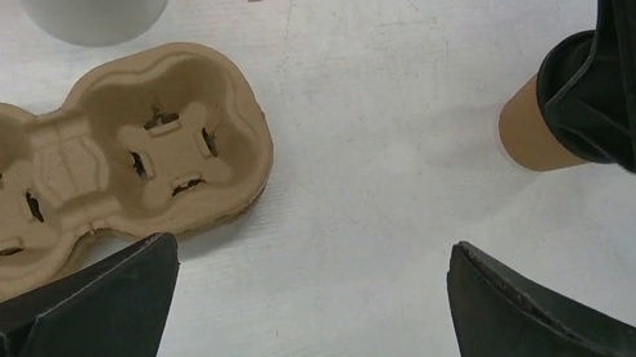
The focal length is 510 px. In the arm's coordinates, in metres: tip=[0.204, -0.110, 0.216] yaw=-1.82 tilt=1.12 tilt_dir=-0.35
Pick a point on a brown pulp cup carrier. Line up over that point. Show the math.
Brown pulp cup carrier: at (157, 145)
Where the gripper would land: (257, 280)
Offset right in the image ≈ -0.069 m
Offset up in the image ≈ 0.080 m
Image right, in the arm's axes = (cos(yaw), sin(yaw)) = (cos(-1.82), sin(-1.82)) = (-0.247, -0.969)
Image up, in the arm's axes = (-sin(yaw), cos(yaw)) = (0.969, -0.247)
Move = offset right · image right + offset up · image up = -0.069 · (-0.247, -0.969) + 0.080 · (0.969, -0.247) = (0.095, 0.047) m
New position = tip + move = (0.204, -0.110) + (0.095, 0.047) = (0.299, -0.063) m
Length of the move = √(0.095² + 0.047²) = 0.106 m
Already lined up (within 0.02 m)? 0.106 ≥ 0.02, so no
